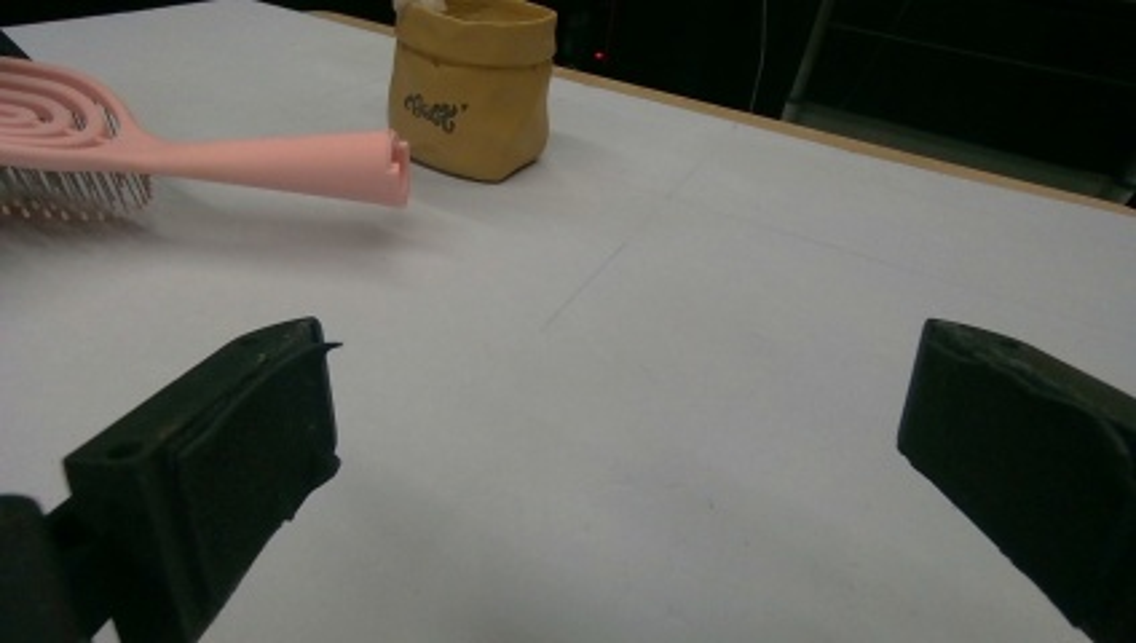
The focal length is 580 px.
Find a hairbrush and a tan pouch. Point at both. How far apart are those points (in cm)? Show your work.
Hairbrush: pixel (81, 154), depth ≈ 20.4 cm
Tan pouch: pixel (467, 111), depth ≈ 27.5 cm
Difference in the image plane ≈ 13.0 cm
Depth difference = 27.5 - 20.4 = 7.1 cm
Total distance = √(difference in the image plane² + depth difference²) = √(13.0² + 7.1²) = 14.8 cm
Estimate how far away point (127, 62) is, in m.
0.390
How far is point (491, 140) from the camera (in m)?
0.284
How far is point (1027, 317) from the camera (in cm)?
24.8
